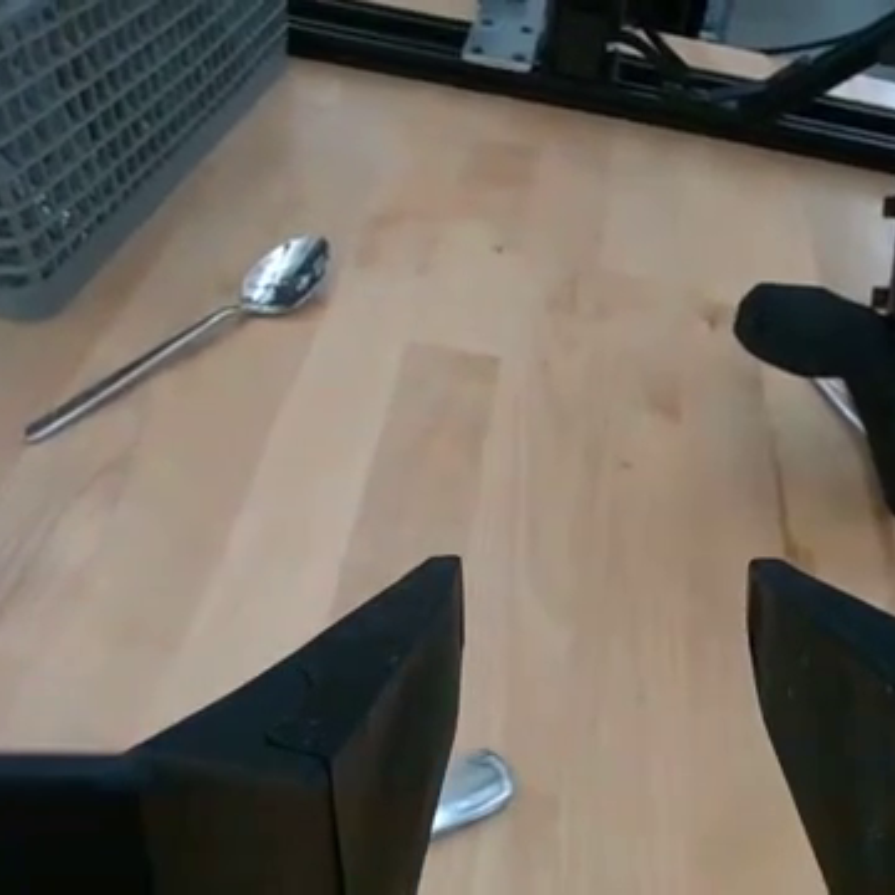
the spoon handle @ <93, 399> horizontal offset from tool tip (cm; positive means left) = 21
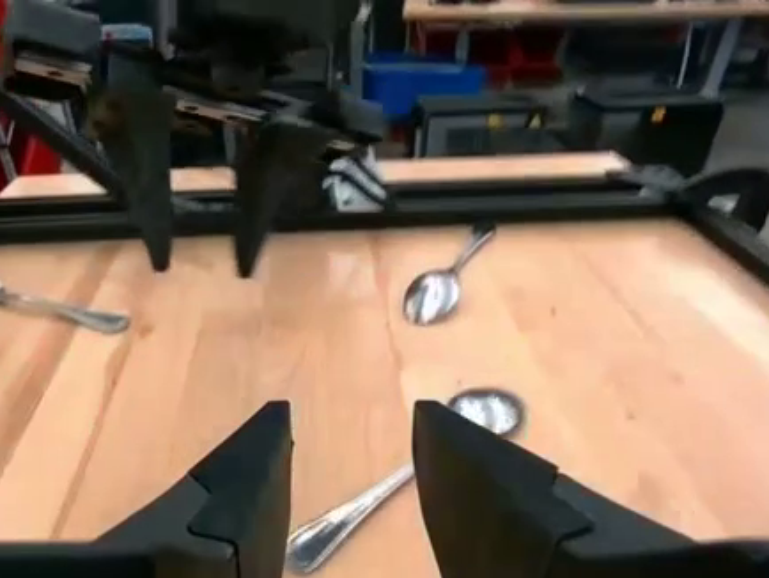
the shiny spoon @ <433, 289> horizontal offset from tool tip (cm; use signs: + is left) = -9
